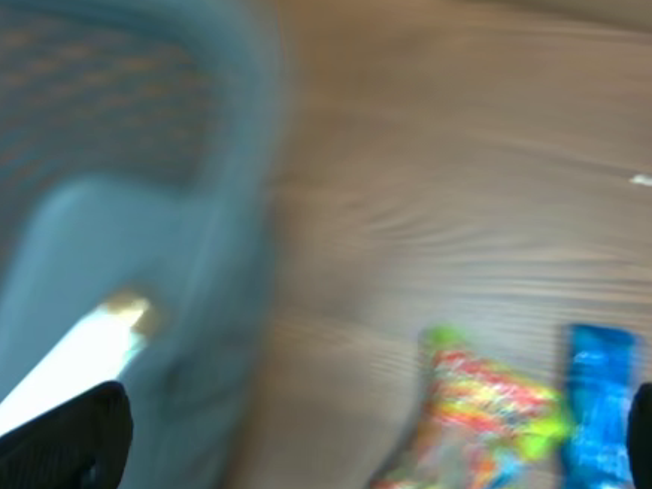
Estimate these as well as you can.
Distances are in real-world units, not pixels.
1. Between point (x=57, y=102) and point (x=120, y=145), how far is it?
My estimate is 8.8cm.
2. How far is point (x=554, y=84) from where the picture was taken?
Its depth is about 48.1cm.
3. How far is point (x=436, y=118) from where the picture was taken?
Maybe 48.4cm.
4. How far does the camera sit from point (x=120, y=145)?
51.0cm or so.
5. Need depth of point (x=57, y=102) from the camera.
Maybe 52.9cm.
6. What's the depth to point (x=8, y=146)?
51.6cm, roughly.
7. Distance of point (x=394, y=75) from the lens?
Around 50.1cm.
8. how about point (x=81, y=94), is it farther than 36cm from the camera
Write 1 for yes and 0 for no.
1
